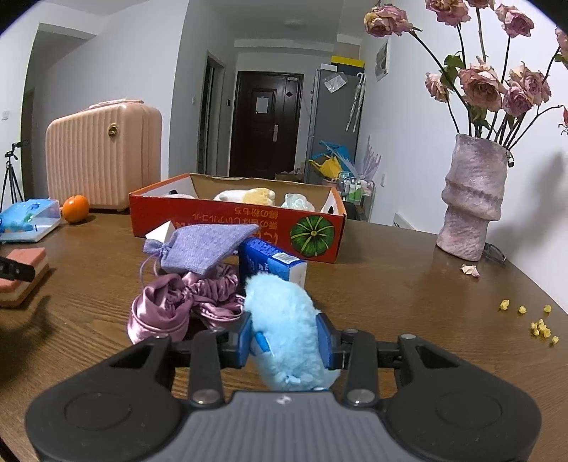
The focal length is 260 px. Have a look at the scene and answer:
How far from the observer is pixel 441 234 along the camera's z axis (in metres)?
0.486

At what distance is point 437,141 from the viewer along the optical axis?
94.8 centimetres

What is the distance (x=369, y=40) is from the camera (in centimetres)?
213.9

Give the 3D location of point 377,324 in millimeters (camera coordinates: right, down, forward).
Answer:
(94, 69, 251)

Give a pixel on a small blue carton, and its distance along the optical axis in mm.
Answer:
(269, 262), 243 mm

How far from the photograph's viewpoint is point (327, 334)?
0.106 metres

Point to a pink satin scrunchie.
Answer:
[184,301]

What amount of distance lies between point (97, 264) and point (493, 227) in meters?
0.887

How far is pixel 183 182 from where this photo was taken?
522mm

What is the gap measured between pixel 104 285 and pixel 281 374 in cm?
25.3

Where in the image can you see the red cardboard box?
[220, 220]

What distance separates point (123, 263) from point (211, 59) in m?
3.823

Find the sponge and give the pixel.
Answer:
(29, 256)

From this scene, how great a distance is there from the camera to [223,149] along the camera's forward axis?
4229 millimetres

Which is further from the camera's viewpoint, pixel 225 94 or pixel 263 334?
pixel 225 94

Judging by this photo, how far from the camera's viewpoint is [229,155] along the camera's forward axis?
180.35 inches

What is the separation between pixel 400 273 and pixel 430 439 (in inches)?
13.92

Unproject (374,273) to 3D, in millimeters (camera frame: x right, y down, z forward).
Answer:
(124, 23, 353)

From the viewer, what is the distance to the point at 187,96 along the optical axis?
99.74 inches

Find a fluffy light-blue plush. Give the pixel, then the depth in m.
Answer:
[284, 320], 0.125 m

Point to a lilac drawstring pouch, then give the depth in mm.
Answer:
(205,244), 240 mm

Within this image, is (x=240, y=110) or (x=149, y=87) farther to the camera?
(x=240, y=110)
